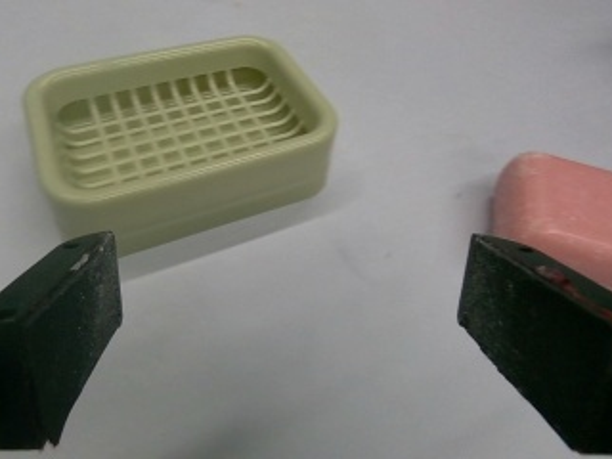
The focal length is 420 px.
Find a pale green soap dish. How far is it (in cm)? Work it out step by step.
Position in the image: (184, 132)
Edges: (39, 174), (326, 103)
Size in the image = √((326 − 39)² + (174 − 103)²) = 296 px
Physical size ≈ 11.9 cm
Depth = focal length × physical size / size in the image = 420 × 11.9 / 296 = 16.9 cm
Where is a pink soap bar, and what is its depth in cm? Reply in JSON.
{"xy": [576, 209], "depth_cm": 15.9}
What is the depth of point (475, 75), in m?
0.258
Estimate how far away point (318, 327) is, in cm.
15.4
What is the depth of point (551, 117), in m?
0.238
